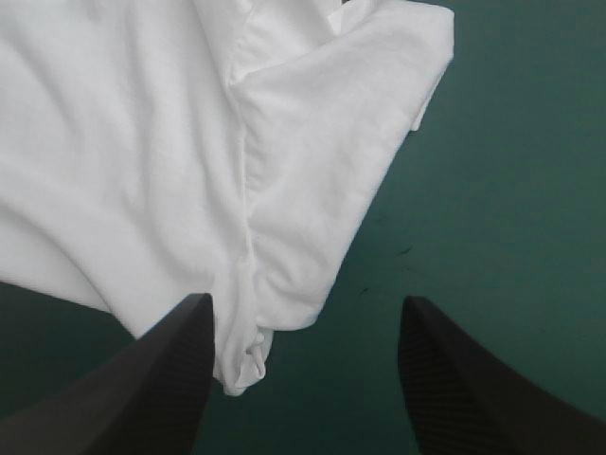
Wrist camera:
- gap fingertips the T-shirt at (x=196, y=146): 15.9 cm.
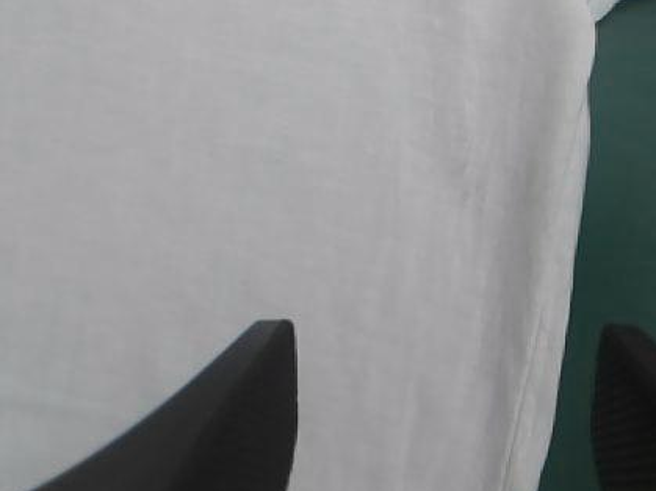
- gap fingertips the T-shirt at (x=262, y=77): 17.3 cm.
